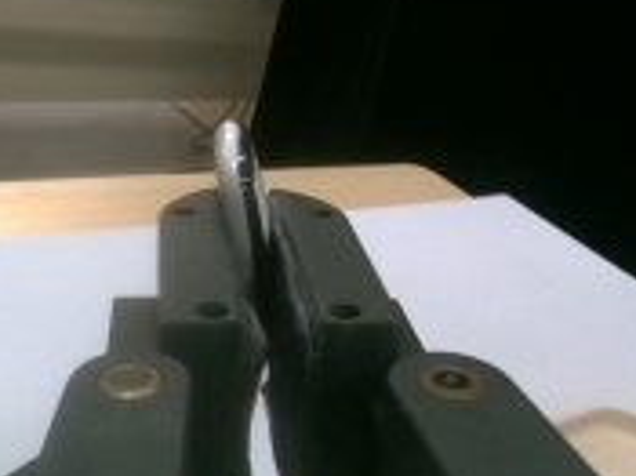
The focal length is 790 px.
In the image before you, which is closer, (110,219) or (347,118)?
(110,219)

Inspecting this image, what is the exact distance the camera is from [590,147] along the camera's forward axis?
1.381 meters

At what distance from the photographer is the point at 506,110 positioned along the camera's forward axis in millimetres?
1490

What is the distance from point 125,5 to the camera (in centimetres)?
158.5

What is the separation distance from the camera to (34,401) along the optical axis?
0.347 m

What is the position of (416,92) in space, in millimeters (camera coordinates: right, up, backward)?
(188, 292, -1632)

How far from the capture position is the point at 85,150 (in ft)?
5.627

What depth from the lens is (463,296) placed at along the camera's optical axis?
58.2 cm

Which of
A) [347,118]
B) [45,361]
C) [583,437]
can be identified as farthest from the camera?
[347,118]

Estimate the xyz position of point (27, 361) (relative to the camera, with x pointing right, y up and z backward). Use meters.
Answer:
(-0.141, -0.060, -0.367)

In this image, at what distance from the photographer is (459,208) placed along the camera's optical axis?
716 millimetres

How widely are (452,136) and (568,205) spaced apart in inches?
10.61

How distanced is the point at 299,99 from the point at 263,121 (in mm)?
85

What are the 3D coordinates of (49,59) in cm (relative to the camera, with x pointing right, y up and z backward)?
(-55.0, 36.6, -153.9)

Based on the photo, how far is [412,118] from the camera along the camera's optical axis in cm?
164.4

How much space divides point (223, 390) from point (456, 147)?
153.6cm

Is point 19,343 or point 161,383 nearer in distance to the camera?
point 161,383

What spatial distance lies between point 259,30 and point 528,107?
68.6 cm

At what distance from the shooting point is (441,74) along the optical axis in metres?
1.584

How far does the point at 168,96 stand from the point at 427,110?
582 mm

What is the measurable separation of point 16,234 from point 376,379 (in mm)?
453

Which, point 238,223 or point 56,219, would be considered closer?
point 238,223

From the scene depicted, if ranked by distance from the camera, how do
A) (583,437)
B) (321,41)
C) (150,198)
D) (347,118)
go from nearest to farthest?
(583,437) → (150,198) → (321,41) → (347,118)
